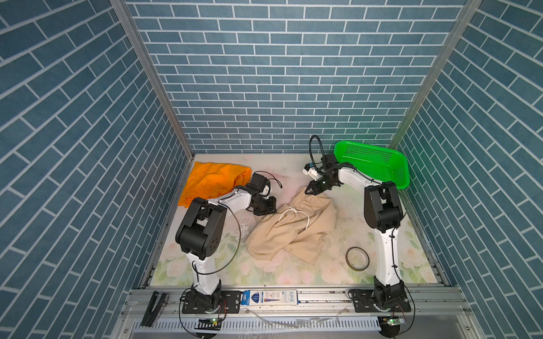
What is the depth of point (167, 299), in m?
0.754
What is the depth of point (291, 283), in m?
0.798
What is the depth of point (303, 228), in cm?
88.4
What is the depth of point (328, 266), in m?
0.843
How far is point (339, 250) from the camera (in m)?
0.879
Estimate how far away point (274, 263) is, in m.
0.845
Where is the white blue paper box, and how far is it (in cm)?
(290, 297), 75.2 cm
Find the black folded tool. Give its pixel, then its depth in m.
(150, 316), 0.701 m
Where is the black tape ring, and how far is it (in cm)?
(348, 264), 83.7 cm
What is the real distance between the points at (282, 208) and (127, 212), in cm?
60.6
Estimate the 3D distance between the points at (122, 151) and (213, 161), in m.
0.517
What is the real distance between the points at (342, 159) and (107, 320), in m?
1.211
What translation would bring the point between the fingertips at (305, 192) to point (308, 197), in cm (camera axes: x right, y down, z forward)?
1.3, 2.3, -1.8
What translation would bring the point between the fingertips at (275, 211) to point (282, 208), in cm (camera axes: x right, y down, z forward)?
3.2, -1.5, -0.1
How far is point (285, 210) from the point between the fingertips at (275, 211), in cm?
5.2
